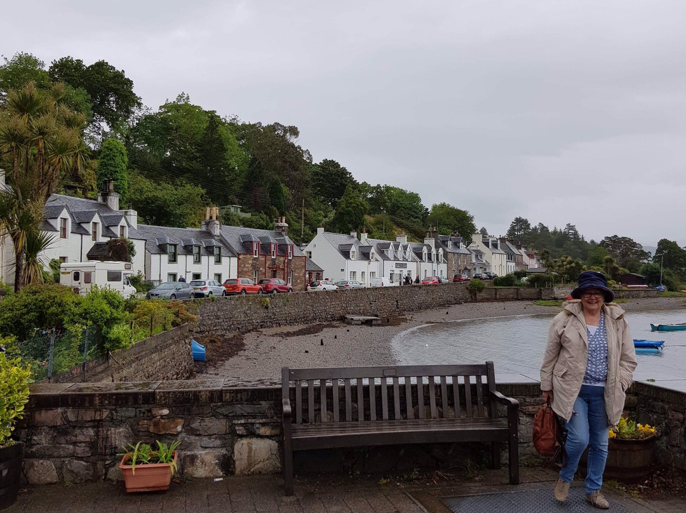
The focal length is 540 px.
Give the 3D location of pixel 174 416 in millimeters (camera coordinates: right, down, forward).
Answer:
(-1590, 1506, 5059)

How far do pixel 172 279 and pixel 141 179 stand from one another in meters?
20.7

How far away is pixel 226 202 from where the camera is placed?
74.0 meters

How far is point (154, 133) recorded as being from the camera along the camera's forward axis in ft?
247

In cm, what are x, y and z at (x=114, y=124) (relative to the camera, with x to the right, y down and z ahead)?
(-2888, -1675, 6788)

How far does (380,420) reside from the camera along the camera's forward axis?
5227 mm

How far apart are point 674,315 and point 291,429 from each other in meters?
68.0

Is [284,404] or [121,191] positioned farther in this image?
[121,191]

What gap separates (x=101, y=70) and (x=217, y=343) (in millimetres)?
51791

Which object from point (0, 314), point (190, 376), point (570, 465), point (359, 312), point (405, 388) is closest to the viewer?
point (570, 465)

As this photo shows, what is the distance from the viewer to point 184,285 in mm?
36062

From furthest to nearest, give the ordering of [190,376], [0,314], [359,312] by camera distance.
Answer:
[359,312] → [190,376] → [0,314]

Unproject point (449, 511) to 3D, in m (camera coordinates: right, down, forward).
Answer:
(0.87, 2.09, 4.40)

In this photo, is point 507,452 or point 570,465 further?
point 507,452

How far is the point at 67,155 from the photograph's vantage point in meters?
11.4

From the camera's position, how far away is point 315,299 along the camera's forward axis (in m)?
42.9

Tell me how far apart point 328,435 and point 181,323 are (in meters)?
17.6

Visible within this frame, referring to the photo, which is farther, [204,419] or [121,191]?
[121,191]

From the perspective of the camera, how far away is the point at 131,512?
168 inches

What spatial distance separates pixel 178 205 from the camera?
58344mm

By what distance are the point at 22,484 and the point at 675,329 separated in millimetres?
52329

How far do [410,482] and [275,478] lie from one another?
4.15 ft

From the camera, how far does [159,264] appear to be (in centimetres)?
4325
